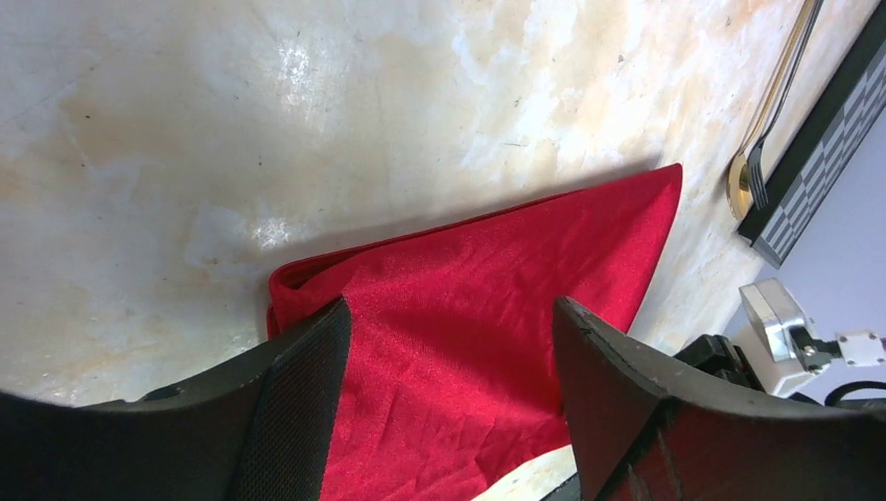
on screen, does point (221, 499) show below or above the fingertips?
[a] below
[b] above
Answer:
a
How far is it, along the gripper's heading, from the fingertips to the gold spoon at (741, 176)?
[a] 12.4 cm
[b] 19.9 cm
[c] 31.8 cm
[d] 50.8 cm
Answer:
b
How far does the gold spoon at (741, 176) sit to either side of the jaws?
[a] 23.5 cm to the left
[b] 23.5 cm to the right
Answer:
b
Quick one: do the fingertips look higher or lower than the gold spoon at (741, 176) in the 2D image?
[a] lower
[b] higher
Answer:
a
